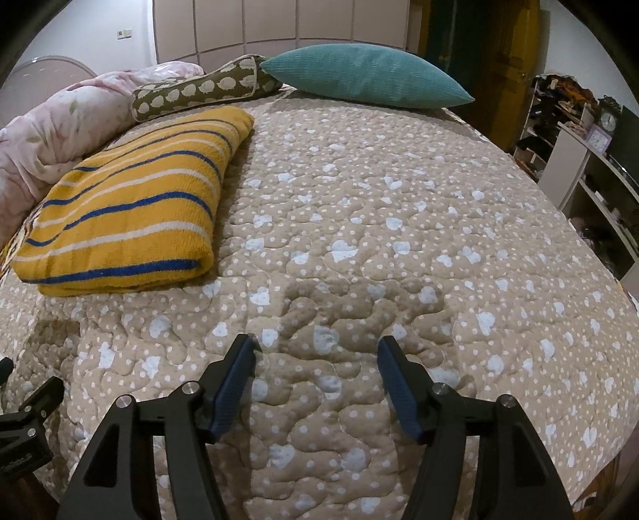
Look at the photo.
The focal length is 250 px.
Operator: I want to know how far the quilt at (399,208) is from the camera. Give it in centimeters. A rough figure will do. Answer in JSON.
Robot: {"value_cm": 19}
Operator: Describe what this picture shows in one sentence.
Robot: Black gripper jaws are in front of a bed with a beige heart-patterned cover, on which lie a folded yellow striped cloth, a green patterned pillow, a teal pillow and a bunched pale pink cover.
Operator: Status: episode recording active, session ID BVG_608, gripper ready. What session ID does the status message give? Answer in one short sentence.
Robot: The session ID is BVG_608.
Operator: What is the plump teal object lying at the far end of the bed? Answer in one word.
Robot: Pillow
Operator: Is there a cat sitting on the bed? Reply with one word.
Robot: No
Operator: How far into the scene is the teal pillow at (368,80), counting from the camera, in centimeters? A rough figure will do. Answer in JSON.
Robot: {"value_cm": 35}
